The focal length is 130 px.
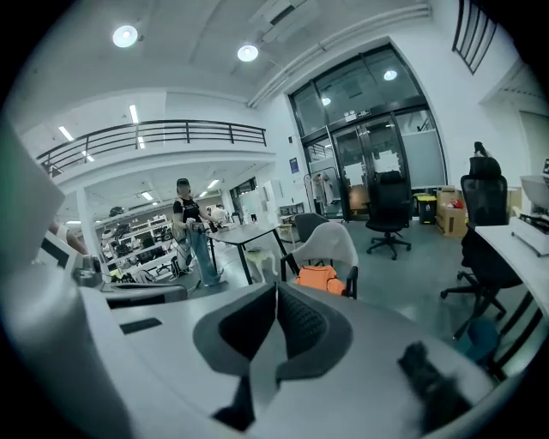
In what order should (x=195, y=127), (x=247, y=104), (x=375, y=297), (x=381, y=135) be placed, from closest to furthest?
(x=375, y=297)
(x=381, y=135)
(x=195, y=127)
(x=247, y=104)

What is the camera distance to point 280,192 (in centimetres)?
449.0

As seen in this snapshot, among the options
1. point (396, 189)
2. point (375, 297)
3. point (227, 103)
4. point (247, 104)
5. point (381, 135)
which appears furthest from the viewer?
point (247, 104)

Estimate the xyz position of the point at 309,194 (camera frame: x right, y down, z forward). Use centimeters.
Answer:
(92.6, -78.0, 378.8)

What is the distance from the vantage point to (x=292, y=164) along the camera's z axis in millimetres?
3872

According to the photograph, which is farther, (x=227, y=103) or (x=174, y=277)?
(x=227, y=103)

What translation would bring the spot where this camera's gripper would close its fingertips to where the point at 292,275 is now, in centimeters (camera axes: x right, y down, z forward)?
(19.5, 70.5, 158.1)

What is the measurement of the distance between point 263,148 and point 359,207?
136.51 inches

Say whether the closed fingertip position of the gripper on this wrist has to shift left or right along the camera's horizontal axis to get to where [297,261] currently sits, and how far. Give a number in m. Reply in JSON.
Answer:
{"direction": "right", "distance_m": 0.154}

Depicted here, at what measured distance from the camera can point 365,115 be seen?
2.21m

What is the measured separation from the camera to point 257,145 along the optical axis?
397.1 cm

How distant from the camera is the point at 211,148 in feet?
9.25

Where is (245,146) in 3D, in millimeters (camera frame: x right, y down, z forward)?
(-985, -2244, 3560)

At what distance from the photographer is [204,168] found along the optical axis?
3.58 m

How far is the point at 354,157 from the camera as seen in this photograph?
9.331ft

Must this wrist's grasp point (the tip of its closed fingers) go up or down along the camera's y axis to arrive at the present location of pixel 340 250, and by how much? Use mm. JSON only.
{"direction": "down", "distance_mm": 156}

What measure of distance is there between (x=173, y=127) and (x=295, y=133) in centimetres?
340.3

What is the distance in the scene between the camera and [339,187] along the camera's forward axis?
3.20 metres

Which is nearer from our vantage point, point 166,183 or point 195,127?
point 195,127

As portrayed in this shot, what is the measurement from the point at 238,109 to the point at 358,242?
5.21 metres

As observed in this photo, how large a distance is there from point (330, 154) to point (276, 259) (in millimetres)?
3142

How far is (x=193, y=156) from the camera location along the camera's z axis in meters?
2.58

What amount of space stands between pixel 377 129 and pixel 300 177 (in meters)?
2.42

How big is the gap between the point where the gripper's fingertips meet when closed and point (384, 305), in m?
1.40

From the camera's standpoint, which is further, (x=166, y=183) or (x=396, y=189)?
(x=166, y=183)

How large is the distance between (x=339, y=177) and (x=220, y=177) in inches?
169.28

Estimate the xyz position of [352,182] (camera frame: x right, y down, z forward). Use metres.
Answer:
(1.930, -0.996, 3.063)
